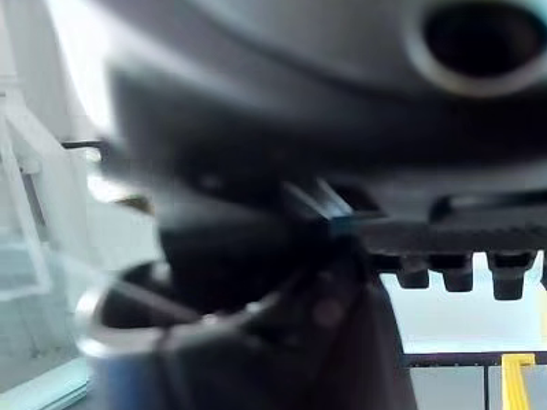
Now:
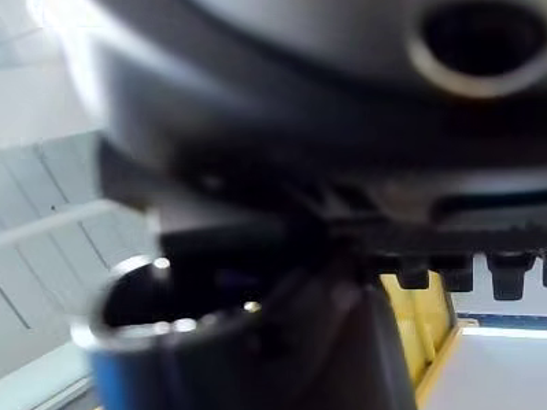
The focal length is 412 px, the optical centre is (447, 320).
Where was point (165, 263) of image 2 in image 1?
on the gripper
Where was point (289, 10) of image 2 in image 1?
moved
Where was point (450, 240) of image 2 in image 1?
on the gripper
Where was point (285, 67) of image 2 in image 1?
on the gripper
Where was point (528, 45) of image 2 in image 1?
on the gripper
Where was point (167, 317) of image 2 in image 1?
on the gripper
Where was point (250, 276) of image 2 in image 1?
on the gripper
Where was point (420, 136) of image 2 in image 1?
on the gripper
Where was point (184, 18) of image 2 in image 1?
on the gripper
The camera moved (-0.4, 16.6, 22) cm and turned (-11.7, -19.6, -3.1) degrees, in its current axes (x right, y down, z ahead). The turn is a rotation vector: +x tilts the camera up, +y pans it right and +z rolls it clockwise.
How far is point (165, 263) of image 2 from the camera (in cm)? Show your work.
Same point in image 1: it moves with the camera, so can't triangulate
Depth ≈ 5.4 cm
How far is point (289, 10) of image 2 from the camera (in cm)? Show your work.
Same point in image 1: it moved, so can't triangulate
Depth ≈ 4.4 cm
